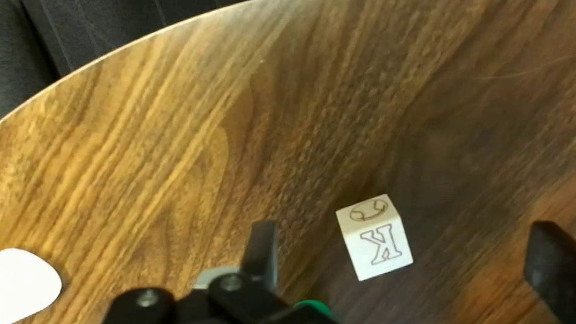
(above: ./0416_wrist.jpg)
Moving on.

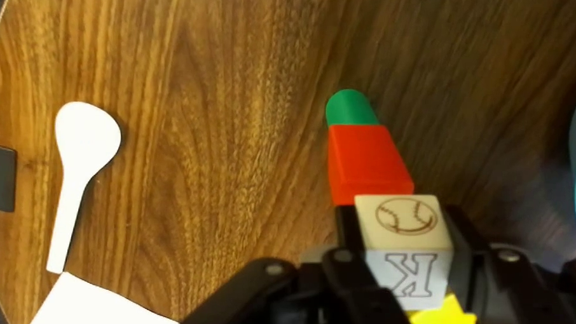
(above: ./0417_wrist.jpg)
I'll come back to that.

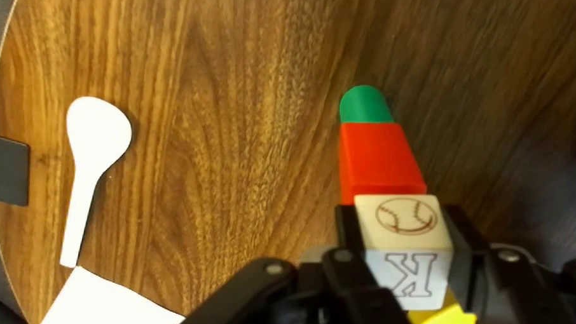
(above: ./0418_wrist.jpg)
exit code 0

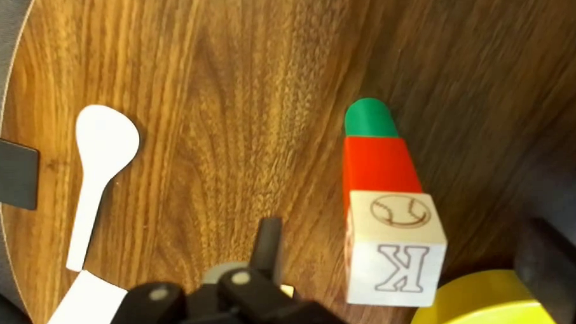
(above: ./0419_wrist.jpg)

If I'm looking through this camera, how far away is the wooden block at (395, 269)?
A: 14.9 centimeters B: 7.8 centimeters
A
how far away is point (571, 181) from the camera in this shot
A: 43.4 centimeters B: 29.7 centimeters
B
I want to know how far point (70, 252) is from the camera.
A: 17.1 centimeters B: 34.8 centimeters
B
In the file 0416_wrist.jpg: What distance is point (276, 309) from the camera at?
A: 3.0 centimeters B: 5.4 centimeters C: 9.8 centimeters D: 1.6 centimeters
C
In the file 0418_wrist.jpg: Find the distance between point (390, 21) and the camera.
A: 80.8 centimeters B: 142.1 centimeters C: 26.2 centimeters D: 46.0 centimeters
C
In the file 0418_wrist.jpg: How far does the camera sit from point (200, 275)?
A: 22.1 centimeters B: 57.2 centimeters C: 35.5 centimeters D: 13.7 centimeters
C
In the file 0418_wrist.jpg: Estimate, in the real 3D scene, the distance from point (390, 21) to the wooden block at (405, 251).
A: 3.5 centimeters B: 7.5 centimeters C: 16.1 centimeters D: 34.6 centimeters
C
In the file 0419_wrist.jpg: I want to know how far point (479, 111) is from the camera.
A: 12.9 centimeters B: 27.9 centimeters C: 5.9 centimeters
B
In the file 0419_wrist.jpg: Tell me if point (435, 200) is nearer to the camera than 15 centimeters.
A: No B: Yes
A
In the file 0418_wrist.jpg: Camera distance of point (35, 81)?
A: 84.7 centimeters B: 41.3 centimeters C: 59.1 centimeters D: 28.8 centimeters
D
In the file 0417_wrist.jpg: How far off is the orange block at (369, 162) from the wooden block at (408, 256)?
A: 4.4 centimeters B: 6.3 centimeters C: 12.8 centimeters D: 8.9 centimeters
B
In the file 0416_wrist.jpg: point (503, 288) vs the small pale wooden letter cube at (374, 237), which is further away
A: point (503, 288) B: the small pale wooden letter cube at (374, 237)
A
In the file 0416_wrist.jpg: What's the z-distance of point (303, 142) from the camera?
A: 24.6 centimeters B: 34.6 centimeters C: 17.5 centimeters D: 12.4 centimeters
A
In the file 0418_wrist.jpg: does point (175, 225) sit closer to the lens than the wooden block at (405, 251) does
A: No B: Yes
A
